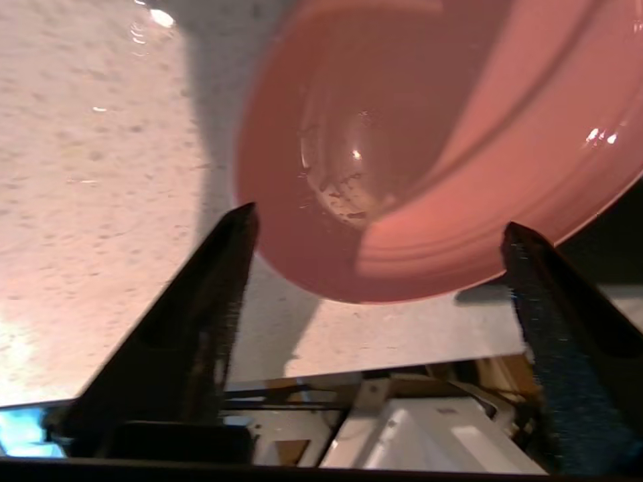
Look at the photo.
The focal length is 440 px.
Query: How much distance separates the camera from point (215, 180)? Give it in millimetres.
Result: 181
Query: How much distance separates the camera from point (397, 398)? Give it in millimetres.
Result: 565
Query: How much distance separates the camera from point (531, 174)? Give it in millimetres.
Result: 229
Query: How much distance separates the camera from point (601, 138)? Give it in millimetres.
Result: 218
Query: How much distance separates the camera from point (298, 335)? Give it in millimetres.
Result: 287
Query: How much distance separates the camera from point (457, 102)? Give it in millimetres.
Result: 193
